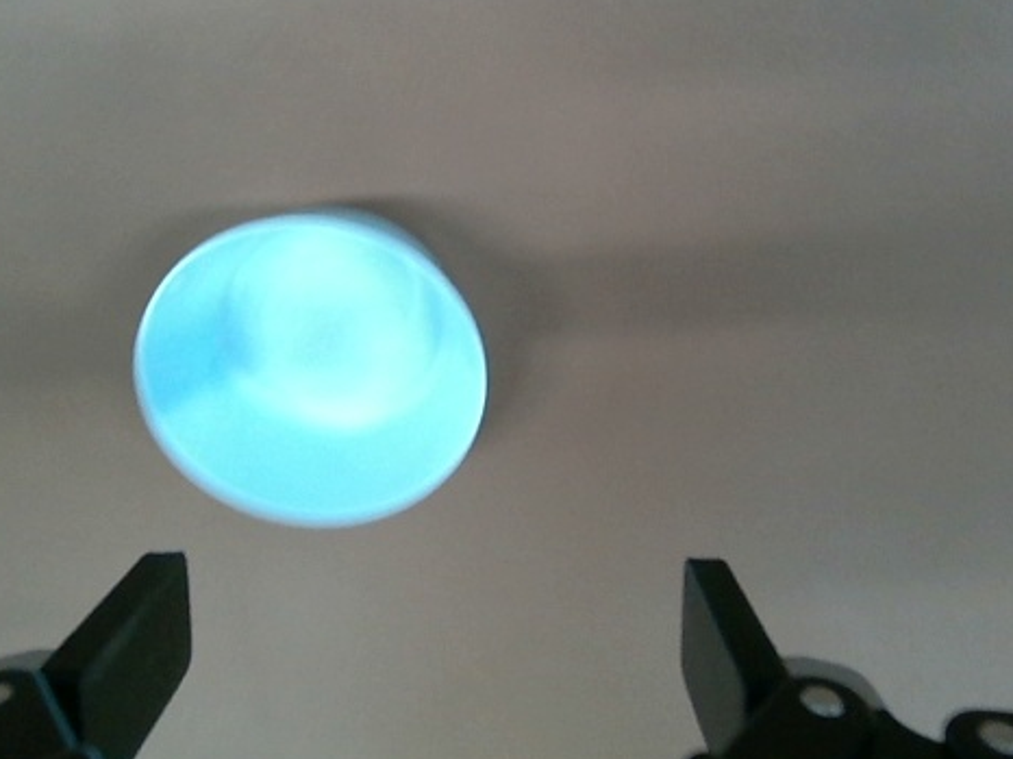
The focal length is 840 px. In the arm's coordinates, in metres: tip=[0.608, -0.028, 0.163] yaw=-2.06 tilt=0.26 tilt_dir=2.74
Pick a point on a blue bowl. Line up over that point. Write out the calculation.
Blue bowl: at (314, 366)
Where the gripper would land: (453, 299)
Offset right in the image ~ -0.057 m
Offset up in the image ~ -0.043 m
Image right, in the arm's axes = (cos(yaw), sin(yaw)) = (cos(-2.06), sin(-2.06)) = (-0.470, -0.883)
Image up, in the arm's axes = (-sin(yaw), cos(yaw)) = (0.883, -0.470)
Move = offset right * image right + offset up * image up = -0.057 * (-0.470, -0.883) + (-0.043) * (0.883, -0.470) = (-0.011, 0.071) m
Target = tip + move = (0.608, -0.028) + (-0.011, 0.071) = (0.597, 0.043) m
Length of the move = sqrt((-0.011)**2 + 0.071**2) = 0.072 m
Already lined up (within 0.02 m)? 0.072 >= 0.02, so no
